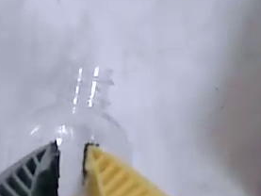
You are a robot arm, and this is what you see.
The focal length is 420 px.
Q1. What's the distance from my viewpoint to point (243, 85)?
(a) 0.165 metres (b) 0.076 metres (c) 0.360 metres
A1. a

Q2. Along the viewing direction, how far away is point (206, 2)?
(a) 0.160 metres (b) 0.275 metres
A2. a

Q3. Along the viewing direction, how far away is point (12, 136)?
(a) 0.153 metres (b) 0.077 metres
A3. a

